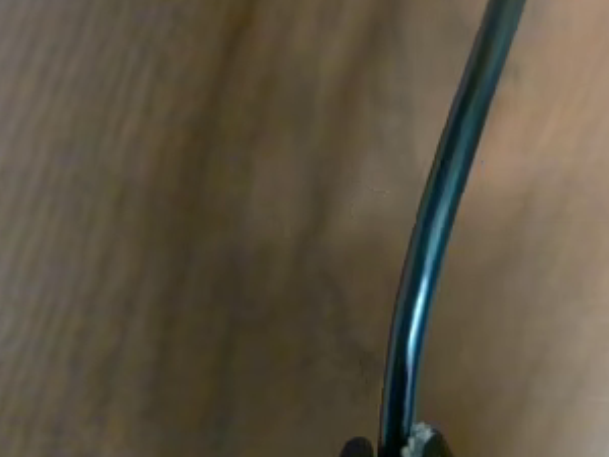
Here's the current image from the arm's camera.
1. Give the 3D distance separating the point at 526,19 and the point at 242,84. Report lengths in cm. Digits only.
5.9
2. Depth ordering question: the point at 291,443 in front of the point at 409,441 relative to the camera? (Y/N)
N
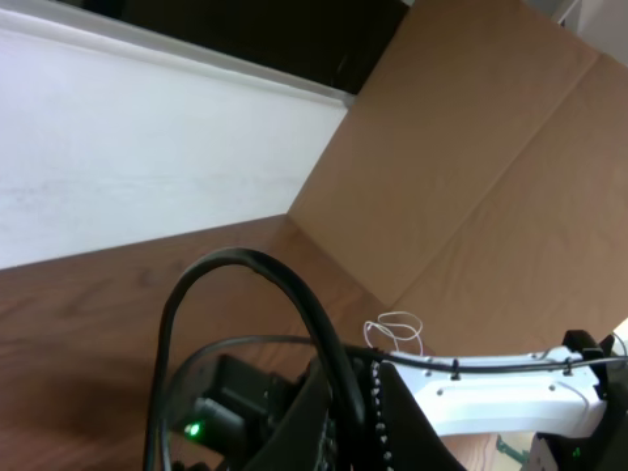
3. Give the 3D distance separating the point at 598,185 and the point at 411,49. Report lengths in cm. Digits only.
51.6
4. Depth ordering question: the point at 101,283 in front of the point at 292,102 relative to the camera? (Y/N)
Y
